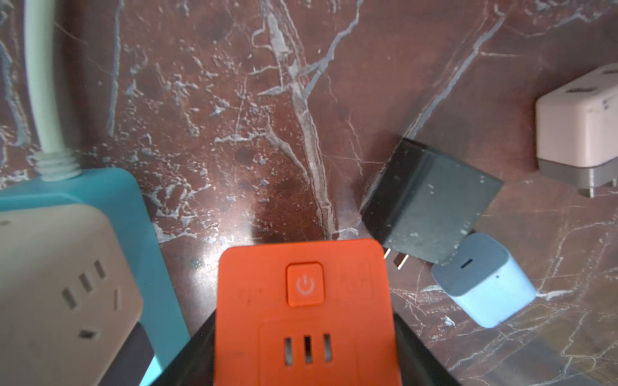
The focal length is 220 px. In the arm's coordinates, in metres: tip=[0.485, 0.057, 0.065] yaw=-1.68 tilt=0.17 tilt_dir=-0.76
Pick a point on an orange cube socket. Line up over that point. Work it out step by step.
Orange cube socket: pixel (304, 300)
Spot straight below the gripper: (297, 248)
Offset right in the image ≈ -0.002 m
Offset up in the image ≈ 0.023 m (measured in the arm's xy plane; from this camera angle, the point appears below the landing spot)
Image right, in the arm's axes = (cos(yaw), sin(yaw)) = (cos(-1.68), sin(-1.68)) = (-0.109, -0.994)
Image up, in the arm's axes = (-sin(yaw), cos(yaw)) = (0.994, -0.109)
Move = offset right * image right + offset up * image up = -0.002 * (-0.109, -0.994) + 0.023 * (0.994, -0.109) = (0.023, -0.001) m
New position = tip + move = (0.485, 0.057) + (0.023, -0.001) = (0.508, 0.056) m
Distance to move = sqrt(0.023^2 + (-0.001)^2) = 0.023 m
Already lined up (within 0.02 m)? 0.023 >= 0.02, so no
